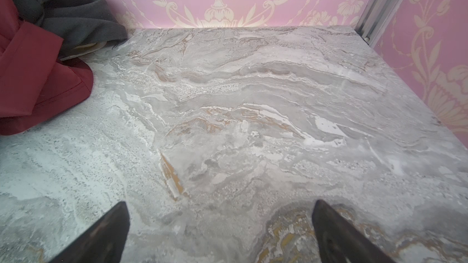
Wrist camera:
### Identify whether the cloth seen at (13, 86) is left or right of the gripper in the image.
That's left.

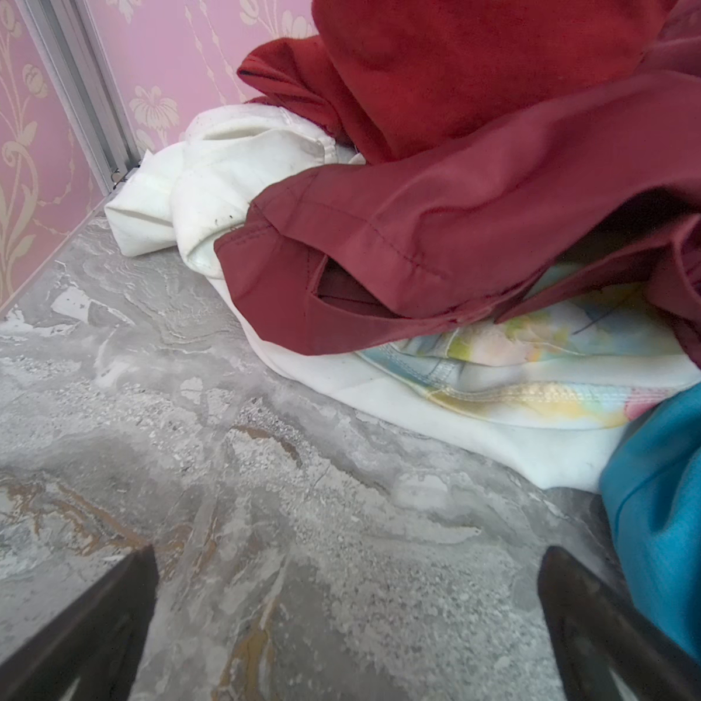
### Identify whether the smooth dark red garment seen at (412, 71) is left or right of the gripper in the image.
That's right.

